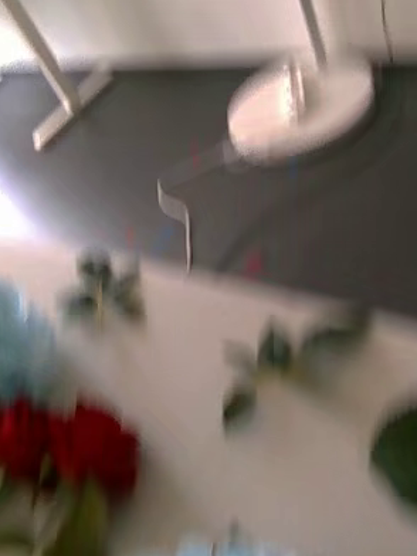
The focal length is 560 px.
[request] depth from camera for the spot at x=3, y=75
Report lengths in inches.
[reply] 142.4 inches
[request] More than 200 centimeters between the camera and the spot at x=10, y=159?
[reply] yes
